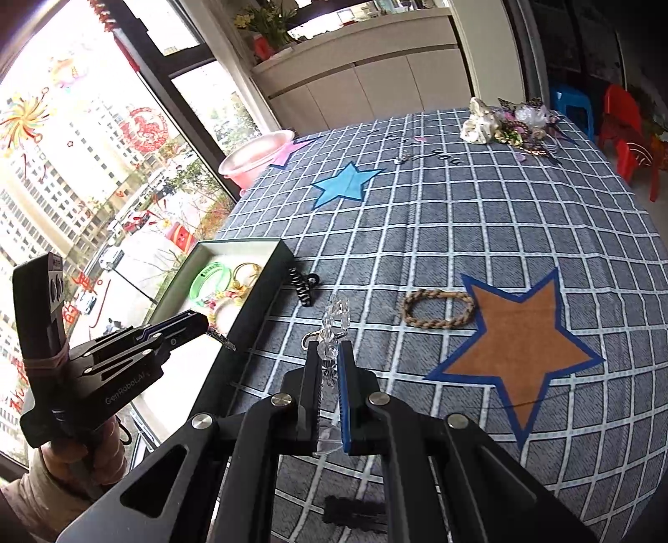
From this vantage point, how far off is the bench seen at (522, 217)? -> Approximately 22.2 centimeters
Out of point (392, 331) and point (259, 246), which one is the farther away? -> Point (259, 246)
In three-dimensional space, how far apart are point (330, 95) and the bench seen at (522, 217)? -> Approximately 137.4 centimeters
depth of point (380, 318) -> Approximately 23.2 centimeters
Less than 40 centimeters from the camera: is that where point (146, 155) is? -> No
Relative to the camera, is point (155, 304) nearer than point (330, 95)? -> Yes
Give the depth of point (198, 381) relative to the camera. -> Approximately 27.3 centimeters
